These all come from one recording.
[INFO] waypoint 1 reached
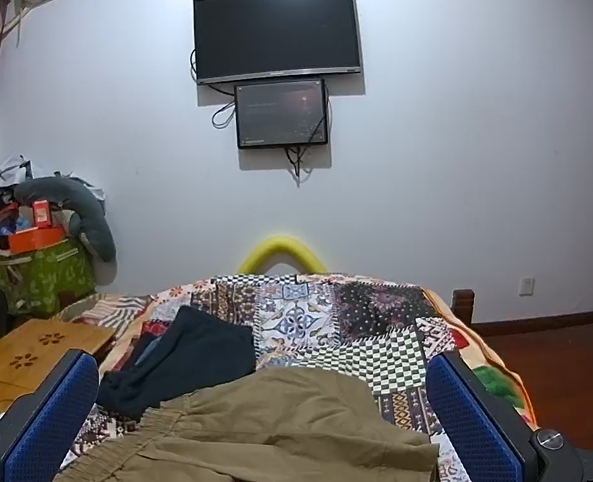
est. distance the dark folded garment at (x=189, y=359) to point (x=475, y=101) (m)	1.64
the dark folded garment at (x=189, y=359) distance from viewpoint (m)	0.74
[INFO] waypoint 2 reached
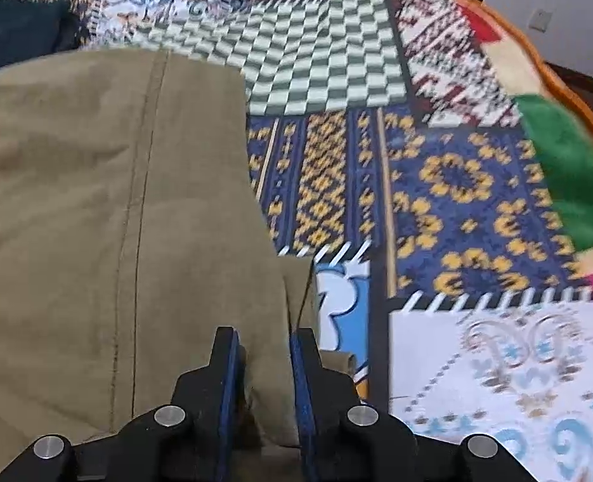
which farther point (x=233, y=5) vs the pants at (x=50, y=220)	point (x=233, y=5)
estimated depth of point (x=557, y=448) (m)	0.10
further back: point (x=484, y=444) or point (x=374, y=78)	point (x=374, y=78)
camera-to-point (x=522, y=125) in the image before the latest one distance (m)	1.63
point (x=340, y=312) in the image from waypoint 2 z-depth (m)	0.16
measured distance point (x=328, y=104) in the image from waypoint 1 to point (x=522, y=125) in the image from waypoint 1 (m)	0.97
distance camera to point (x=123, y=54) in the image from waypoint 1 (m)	1.70
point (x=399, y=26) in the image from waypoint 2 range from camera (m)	0.31
